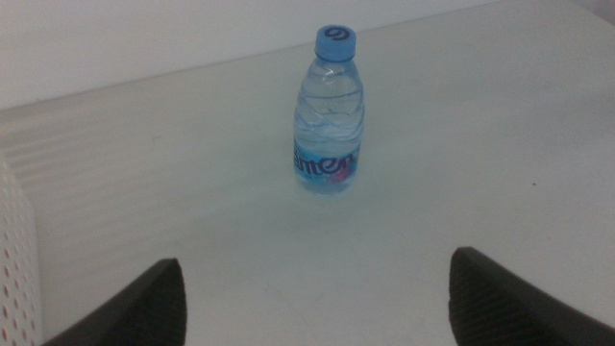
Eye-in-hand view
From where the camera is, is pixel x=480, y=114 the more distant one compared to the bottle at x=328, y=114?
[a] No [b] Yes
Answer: [b]
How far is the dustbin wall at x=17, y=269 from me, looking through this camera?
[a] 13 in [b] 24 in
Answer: [a]
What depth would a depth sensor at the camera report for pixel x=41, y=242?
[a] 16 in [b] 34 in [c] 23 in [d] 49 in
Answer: [a]
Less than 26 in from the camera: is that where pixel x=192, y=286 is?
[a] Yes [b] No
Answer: [a]
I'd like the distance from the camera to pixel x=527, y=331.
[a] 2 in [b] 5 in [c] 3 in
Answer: [c]
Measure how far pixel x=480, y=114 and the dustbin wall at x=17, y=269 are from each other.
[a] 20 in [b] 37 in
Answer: [a]
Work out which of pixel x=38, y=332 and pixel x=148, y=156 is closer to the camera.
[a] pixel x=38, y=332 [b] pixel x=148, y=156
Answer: [a]
